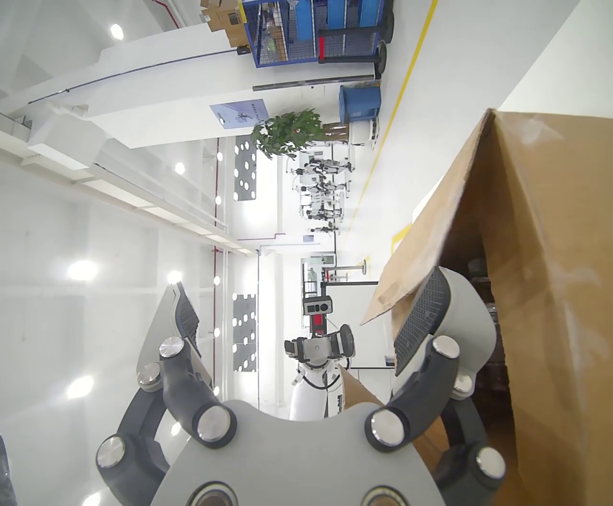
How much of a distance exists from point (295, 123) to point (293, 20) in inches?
43.96

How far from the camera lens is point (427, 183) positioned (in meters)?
1.829

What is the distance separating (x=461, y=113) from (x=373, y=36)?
86.45 inches

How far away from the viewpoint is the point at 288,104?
10.624ft

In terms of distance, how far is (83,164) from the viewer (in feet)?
12.237

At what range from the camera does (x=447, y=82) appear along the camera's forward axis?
1.513 m

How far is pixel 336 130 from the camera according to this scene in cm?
339.7

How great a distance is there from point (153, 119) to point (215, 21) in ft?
5.755

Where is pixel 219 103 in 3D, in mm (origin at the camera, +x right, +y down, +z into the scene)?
(-1157, -2105, 3165)

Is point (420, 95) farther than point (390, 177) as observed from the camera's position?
No

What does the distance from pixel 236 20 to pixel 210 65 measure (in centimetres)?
85.0

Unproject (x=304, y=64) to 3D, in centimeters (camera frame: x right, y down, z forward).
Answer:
(3.3, -250.1, 296.2)

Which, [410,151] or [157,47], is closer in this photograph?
[410,151]

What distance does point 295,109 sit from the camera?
3.326 metres

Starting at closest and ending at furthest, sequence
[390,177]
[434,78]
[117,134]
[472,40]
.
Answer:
1. [472,40]
2. [434,78]
3. [390,177]
4. [117,134]

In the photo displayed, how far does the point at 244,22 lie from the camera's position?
7.628ft

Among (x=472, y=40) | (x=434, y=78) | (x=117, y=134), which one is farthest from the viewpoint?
(x=117, y=134)

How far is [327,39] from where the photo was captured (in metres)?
2.682

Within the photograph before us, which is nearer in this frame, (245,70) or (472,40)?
(472,40)

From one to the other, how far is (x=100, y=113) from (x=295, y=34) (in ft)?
10.135

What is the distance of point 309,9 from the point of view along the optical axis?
2.405m

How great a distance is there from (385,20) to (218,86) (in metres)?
2.221

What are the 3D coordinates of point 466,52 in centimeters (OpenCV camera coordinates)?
(98.8, -121.0, 127.9)
